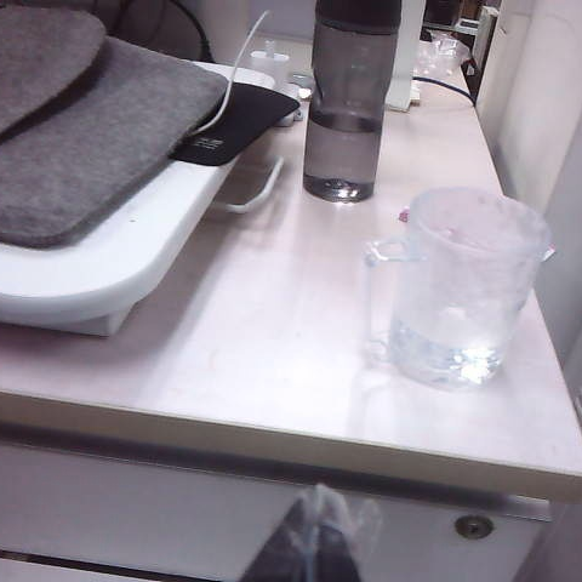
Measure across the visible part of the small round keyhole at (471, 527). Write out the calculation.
True size ≈ 2.4 cm
Opposite edges: (455, 527), (494, 527)
Apparent size = 494 - 455 = 39 px
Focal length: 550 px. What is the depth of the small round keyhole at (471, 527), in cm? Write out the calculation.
Depth = focal length · true size / apparent size = 550 · 2.4 / 39 = 33.8 cm
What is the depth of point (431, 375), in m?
0.327
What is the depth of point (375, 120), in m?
0.494
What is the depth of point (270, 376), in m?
0.321
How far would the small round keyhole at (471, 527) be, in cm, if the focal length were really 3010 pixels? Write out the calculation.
Depth = focal length · true size / apparent size = 3010 · 2.4 / 39 = 185.2 cm
